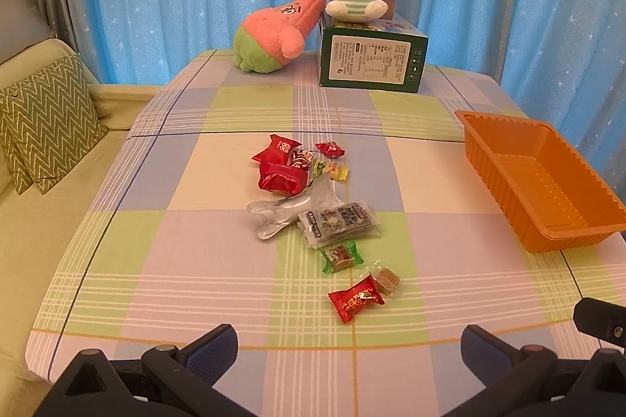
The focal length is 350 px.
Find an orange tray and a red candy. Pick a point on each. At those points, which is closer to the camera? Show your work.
Orange tray: at (555, 202), depth ≈ 47.7 cm
Red candy: at (349, 301), depth ≈ 31.2 cm
Compare the depths: 31.2 < 47.7
Answer: red candy
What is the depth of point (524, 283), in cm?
36.5
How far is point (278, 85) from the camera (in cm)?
61.4
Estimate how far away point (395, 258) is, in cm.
36.9
